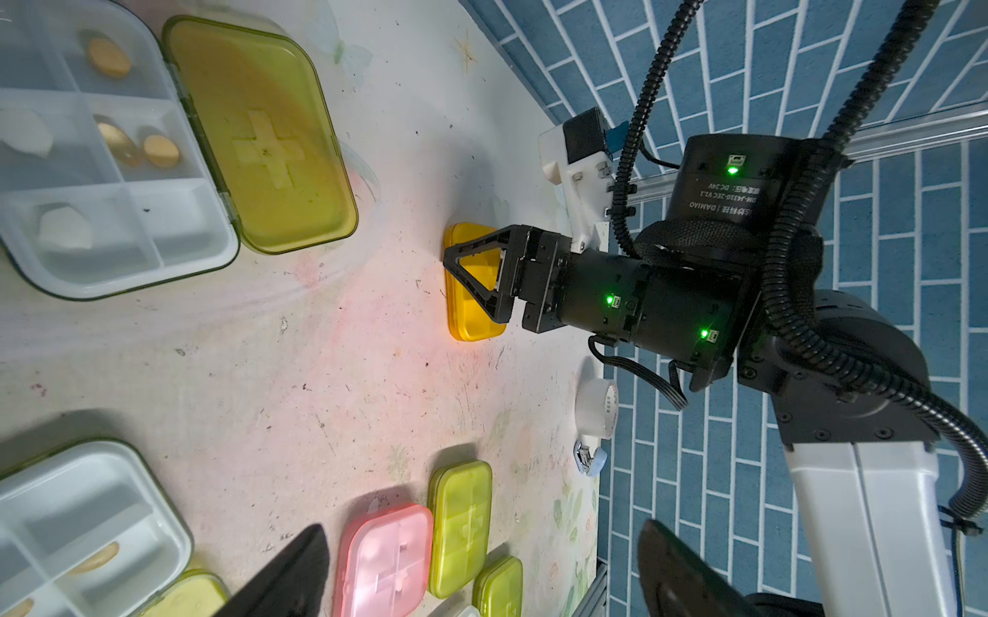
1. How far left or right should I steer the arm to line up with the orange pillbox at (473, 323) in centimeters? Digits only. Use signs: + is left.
0.9
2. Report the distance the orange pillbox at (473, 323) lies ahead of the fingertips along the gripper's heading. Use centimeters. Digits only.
21.7
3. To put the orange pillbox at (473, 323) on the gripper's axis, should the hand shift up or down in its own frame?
down
